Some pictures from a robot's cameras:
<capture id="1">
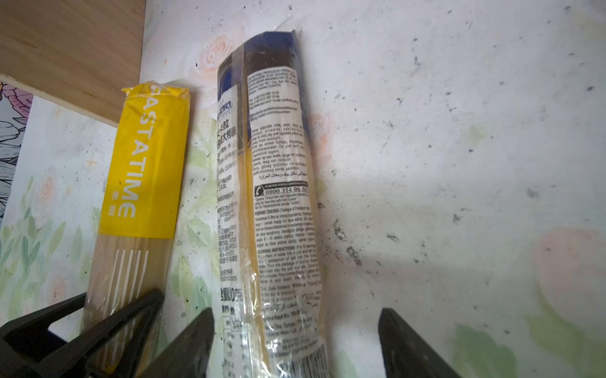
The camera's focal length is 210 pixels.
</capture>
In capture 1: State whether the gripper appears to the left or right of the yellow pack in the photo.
right

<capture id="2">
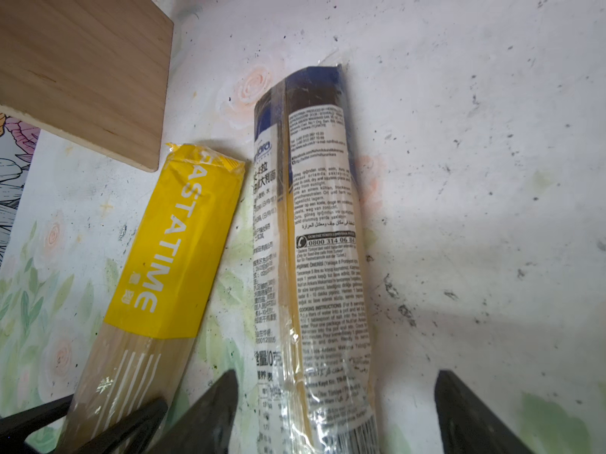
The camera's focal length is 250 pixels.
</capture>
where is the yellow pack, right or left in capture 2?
left

